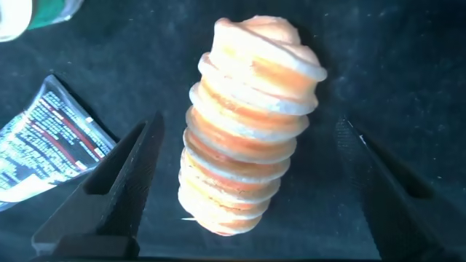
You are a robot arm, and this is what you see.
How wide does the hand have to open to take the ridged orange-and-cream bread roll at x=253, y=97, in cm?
5.9 centimetres
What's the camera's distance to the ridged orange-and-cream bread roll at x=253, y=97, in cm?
10.1 centimetres
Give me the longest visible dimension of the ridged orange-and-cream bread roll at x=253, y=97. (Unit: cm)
12.4 centimetres
